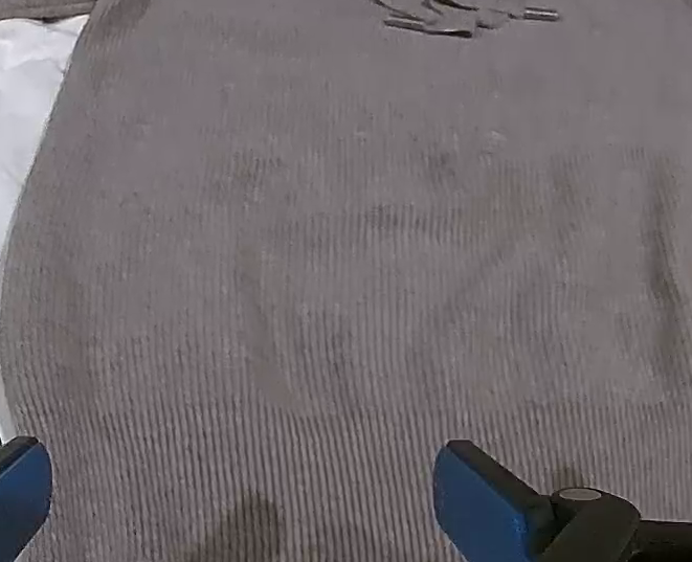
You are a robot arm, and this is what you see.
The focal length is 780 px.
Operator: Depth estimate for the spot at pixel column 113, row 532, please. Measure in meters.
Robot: Approximately 0.209 m.
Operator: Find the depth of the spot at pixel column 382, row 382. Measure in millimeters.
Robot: 255 mm or so.
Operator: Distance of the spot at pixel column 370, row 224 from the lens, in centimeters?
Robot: Approximately 30.3 cm.
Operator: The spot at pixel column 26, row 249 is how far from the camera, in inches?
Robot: The camera is 10.6 in from the spot at pixel column 26, row 249.
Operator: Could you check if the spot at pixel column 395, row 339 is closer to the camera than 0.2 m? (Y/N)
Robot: N
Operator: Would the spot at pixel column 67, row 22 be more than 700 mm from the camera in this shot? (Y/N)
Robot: N
